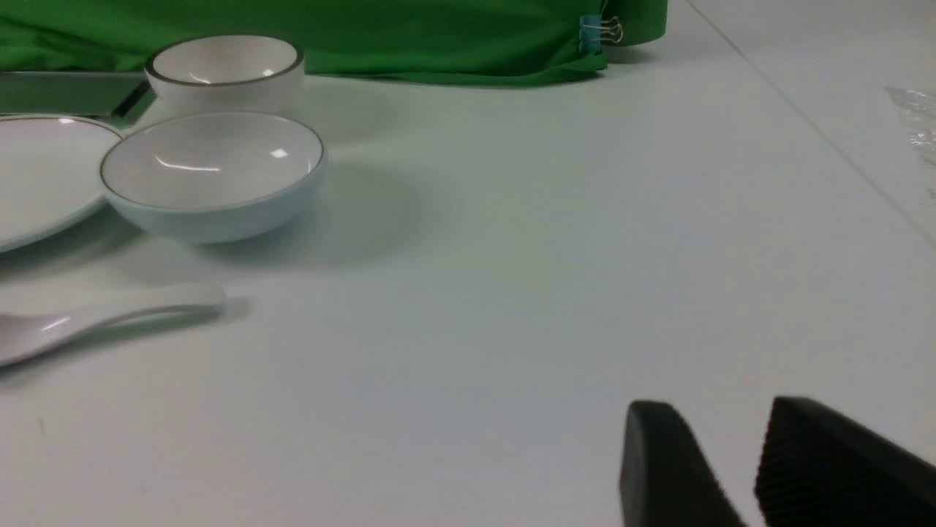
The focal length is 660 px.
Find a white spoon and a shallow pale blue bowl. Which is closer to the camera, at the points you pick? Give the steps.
White spoon: pixel (102, 321), depth: about 33.9 cm
Shallow pale blue bowl: pixel (214, 172), depth: about 47.7 cm
Compare the depths: 33.9 < 47.7
Closer to the camera: white spoon
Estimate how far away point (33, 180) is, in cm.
45.1
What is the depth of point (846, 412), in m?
0.310
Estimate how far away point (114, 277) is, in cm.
37.7
